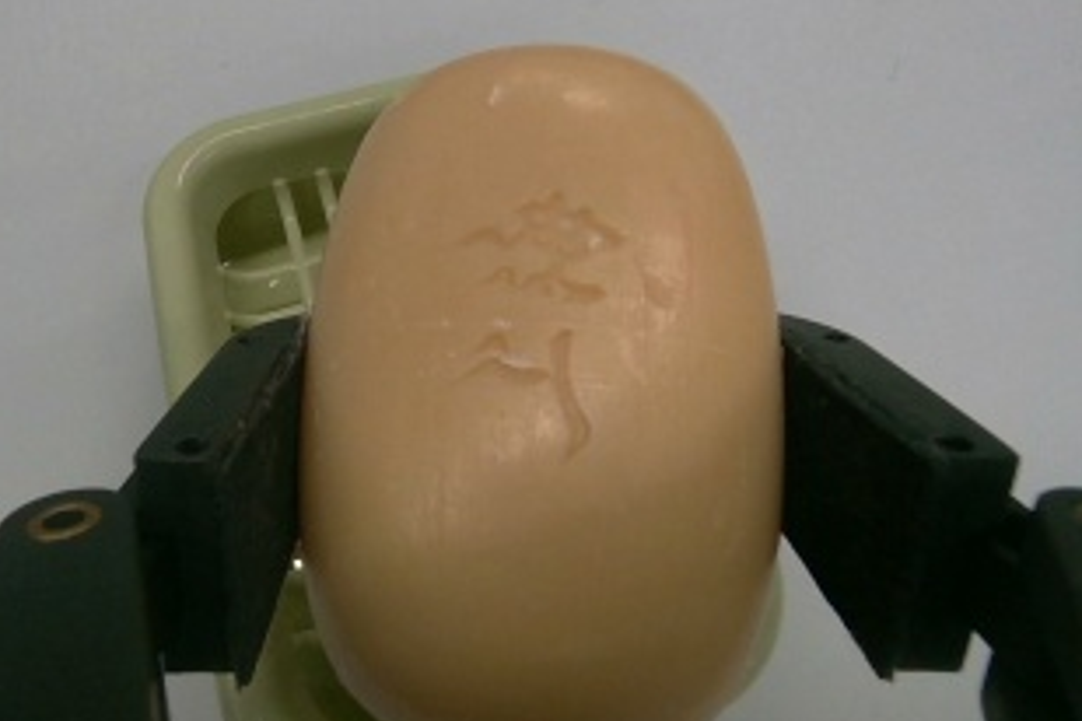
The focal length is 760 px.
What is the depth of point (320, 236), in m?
0.16
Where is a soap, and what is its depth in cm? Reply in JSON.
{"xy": [541, 390], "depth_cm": 7.6}
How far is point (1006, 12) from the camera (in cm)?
19.9
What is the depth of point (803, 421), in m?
0.09
